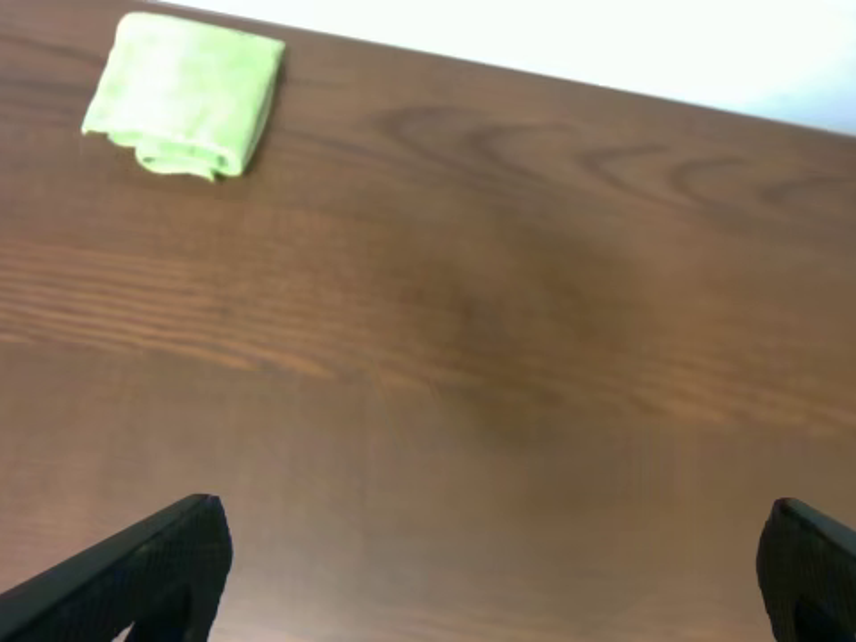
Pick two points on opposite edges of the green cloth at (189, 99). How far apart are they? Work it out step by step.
Actual size: about 13.2 cm
Endpoints: (101, 79), (264, 117)
Size in the image = sqrt((264 - 101)^2 + (117 - 79)^2) = 167 px
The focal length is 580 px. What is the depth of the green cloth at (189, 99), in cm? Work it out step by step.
Depth = focal length * actual size / size in the image = 580 * 13.2 / 167 = 45.8 cm
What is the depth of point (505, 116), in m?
0.58
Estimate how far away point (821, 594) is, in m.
0.08
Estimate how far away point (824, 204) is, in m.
0.61
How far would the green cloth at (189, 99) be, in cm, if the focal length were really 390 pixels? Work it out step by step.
Depth = focal length * actual size / size in the image = 390 * 13.2 / 167 = 30.8 cm
